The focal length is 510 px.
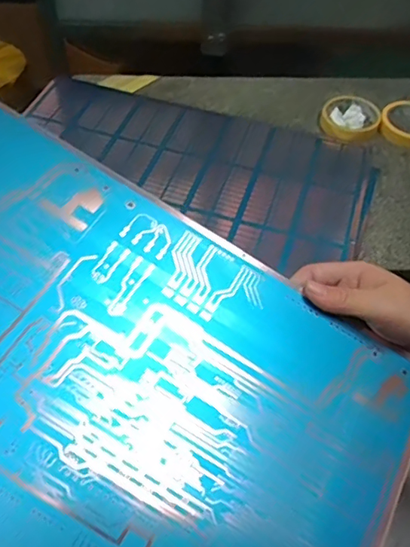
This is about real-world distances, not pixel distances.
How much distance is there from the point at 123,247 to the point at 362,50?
0.766 m

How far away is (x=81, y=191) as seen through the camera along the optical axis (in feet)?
1.193

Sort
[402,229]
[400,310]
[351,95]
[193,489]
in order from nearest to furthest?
[193,489]
[400,310]
[402,229]
[351,95]

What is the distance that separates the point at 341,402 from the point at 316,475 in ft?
0.171

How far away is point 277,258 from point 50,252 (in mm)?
341

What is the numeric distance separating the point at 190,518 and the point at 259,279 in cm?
16.2

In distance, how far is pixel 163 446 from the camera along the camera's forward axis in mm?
301

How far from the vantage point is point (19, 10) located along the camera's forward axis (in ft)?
4.089

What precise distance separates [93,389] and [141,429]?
38 millimetres

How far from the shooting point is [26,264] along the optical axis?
13.05 inches

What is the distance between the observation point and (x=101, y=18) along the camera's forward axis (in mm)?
776

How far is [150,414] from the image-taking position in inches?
12.13

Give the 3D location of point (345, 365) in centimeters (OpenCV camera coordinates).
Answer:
(9.8, 6.5, 35.2)

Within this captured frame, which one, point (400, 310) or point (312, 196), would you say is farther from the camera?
point (312, 196)

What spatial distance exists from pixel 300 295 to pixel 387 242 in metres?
0.338

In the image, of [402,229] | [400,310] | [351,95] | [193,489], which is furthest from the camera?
[351,95]

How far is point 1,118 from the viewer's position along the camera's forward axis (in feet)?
1.214

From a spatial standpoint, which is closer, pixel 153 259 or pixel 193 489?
pixel 193 489

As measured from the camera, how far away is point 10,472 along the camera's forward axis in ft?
0.909

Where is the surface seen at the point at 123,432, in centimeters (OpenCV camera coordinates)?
(-4.8, 9.4, 30.0)

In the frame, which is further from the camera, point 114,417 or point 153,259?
point 153,259

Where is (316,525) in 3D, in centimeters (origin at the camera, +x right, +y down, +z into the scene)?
(6.7, 15.1, 30.0)

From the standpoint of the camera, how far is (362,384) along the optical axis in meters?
0.349
